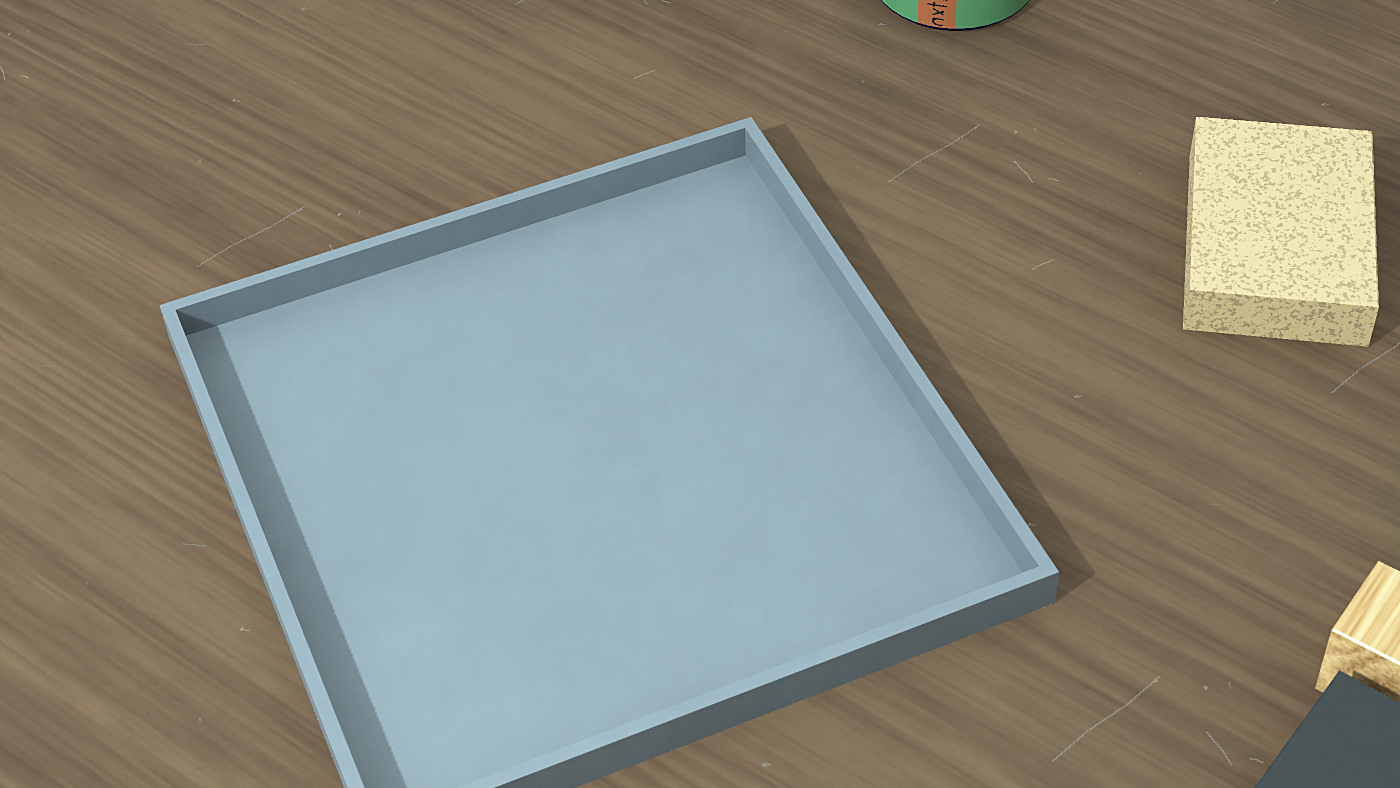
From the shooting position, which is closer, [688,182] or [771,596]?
[771,596]

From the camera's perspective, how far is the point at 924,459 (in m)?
1.01

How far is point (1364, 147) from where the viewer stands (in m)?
1.09

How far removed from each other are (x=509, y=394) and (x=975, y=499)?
0.690ft

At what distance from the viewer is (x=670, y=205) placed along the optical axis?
1.12 m

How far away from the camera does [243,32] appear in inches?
47.91

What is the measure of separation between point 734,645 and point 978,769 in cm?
11.0

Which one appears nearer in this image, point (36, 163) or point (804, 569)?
point (804, 569)

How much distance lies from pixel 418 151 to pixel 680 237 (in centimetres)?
14.5

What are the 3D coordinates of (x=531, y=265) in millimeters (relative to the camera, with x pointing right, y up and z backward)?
(-78, 59, -1094)

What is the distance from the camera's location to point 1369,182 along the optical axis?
1.08 metres

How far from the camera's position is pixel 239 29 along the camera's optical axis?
3.998ft

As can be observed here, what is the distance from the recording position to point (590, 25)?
3.974 feet

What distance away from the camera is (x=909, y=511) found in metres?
0.99

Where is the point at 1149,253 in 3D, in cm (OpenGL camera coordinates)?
(20.7, 6.5, -109.0)

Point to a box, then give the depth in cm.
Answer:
[1281,232], 105.8 cm

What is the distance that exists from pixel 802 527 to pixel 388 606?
0.17 metres

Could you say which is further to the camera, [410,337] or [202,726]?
[410,337]
